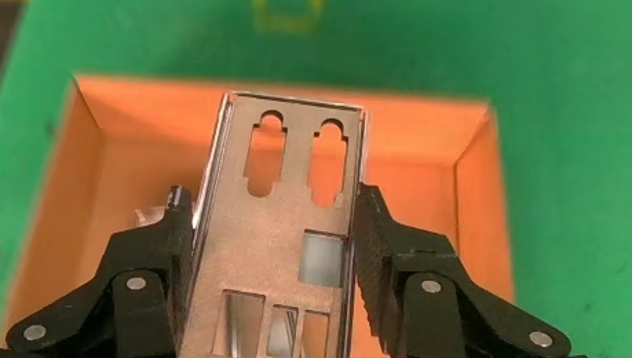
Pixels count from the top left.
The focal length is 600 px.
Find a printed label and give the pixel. Not in the image.
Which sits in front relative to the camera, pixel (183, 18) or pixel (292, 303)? pixel (292, 303)
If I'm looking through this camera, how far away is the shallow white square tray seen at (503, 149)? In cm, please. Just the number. Not in frame.
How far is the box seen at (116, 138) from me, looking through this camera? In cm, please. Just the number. 28.1
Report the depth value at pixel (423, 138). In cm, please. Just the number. 26.3
